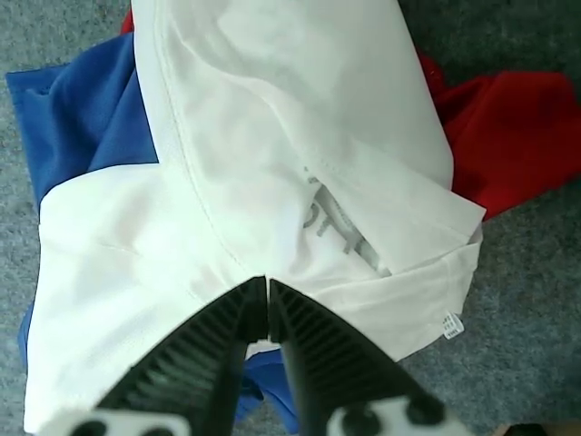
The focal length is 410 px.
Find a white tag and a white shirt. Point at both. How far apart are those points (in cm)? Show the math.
White tag: pixel (452, 324), depth: about 20.6 cm
White shirt: pixel (301, 174), depth: about 17.8 cm
Offset in the image plane: about 10.5 cm
Depth offset = 20.6 - 17.8 = 2.8 cm
Total distance = sqrt(offset in the image plane^2 + depth offset^2) = sqrt(10.5^2 + 2.8^2) = 10.9 cm
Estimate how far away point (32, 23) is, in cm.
23.3
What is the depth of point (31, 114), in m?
0.201
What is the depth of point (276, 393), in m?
0.236
